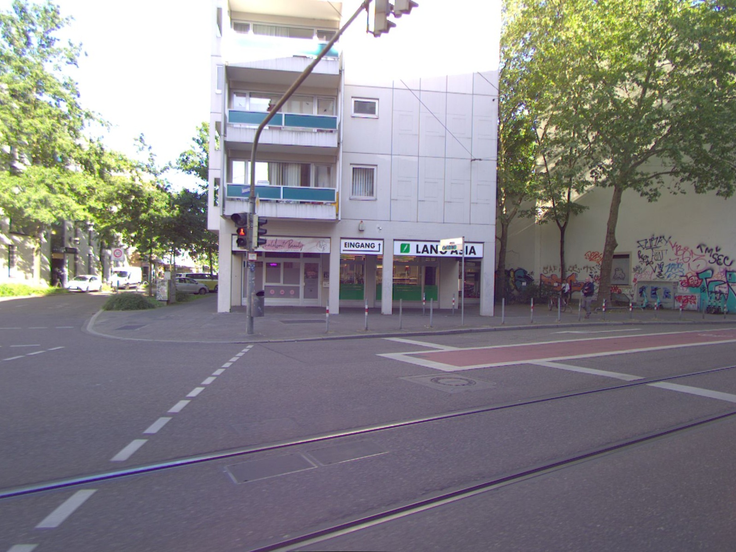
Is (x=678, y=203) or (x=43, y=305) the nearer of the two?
(x=43, y=305)

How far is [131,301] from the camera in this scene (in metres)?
19.7

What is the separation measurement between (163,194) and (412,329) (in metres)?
23.4

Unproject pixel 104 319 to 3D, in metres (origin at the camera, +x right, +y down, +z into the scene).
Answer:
(-9.13, 1.44, 15.19)

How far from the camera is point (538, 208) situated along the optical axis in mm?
31438

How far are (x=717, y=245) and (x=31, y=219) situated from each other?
42.0m

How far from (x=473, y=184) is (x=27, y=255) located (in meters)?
39.1

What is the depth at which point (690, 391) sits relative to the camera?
6.65 meters

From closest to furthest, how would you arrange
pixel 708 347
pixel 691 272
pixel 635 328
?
pixel 708 347 < pixel 635 328 < pixel 691 272

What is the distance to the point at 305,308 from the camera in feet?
67.0

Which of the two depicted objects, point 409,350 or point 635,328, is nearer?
point 409,350

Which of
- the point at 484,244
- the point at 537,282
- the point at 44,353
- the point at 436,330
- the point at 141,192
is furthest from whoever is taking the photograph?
the point at 537,282

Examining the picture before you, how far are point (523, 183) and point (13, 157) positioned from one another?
36.7 m

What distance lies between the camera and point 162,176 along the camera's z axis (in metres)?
25.3

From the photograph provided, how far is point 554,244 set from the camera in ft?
114

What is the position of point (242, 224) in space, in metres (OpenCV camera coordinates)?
(-3.46, -1.36, 12.27)

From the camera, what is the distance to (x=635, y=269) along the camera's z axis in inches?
1178

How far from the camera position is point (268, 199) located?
19.1 m

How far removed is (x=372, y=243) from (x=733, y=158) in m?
18.0

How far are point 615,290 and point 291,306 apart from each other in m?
21.1

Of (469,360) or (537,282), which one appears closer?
(469,360)

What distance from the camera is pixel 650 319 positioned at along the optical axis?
20.9 meters

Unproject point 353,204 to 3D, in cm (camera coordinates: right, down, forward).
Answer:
(-65, -292, 1946)
